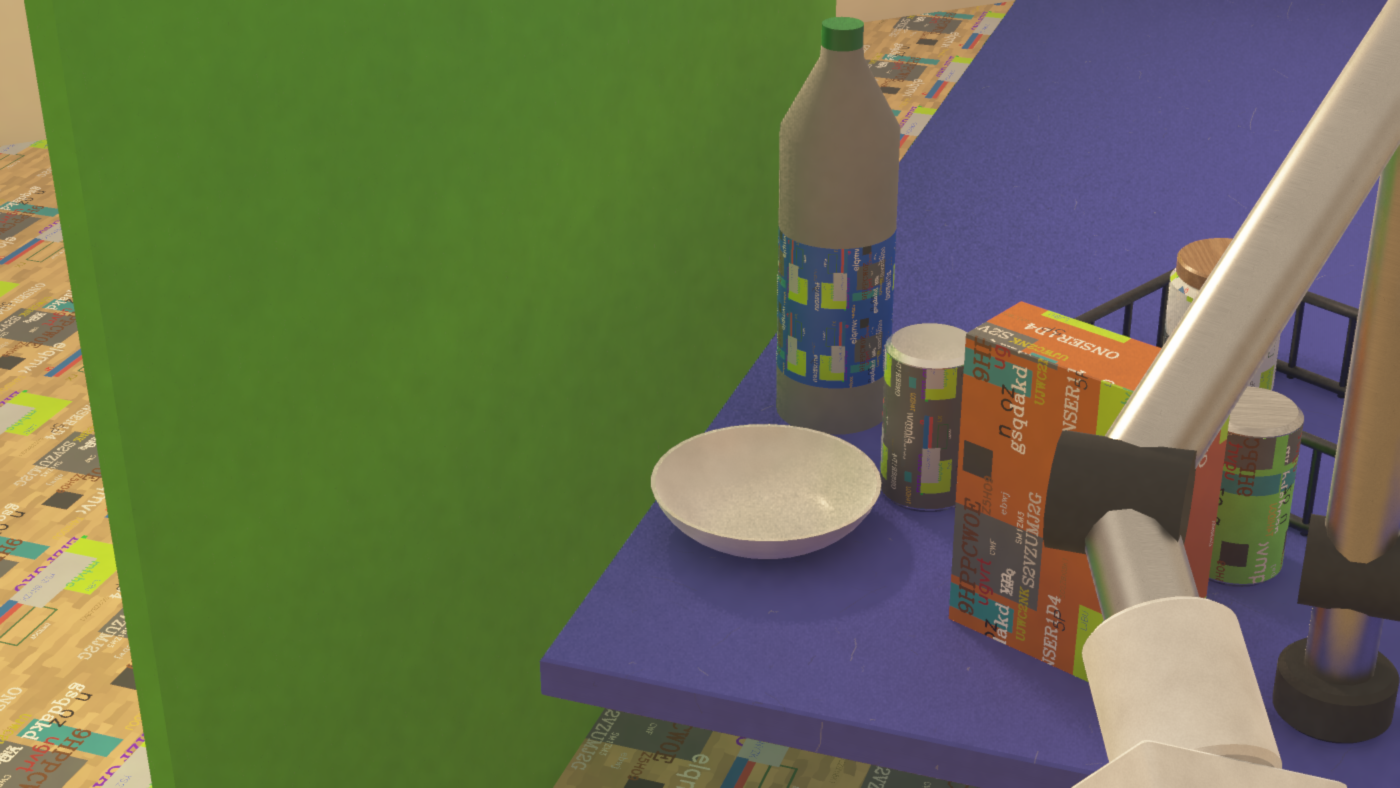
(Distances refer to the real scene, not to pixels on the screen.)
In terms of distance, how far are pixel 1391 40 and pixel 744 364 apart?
5.646ft

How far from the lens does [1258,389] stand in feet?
4.575

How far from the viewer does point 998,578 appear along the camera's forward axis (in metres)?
1.329

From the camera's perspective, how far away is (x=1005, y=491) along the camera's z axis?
1298 mm

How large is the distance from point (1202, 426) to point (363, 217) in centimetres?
86.7

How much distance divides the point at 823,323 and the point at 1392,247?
0.519m

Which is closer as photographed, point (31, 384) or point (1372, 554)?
point (1372, 554)

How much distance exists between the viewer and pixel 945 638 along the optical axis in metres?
1.354

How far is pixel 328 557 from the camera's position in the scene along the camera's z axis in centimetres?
166.7

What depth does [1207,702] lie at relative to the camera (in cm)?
84.0

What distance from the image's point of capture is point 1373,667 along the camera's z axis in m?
1.251

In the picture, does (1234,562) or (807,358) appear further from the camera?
(807,358)

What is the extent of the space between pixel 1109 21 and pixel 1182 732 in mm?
1762

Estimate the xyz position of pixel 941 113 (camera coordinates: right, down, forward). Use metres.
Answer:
(0.255, -0.296, 2.204)

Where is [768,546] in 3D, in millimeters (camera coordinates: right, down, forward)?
(46, 102, 1391)

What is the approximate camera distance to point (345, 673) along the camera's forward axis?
172.9cm

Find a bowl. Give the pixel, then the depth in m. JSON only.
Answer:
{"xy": [765, 489], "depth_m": 1.512}
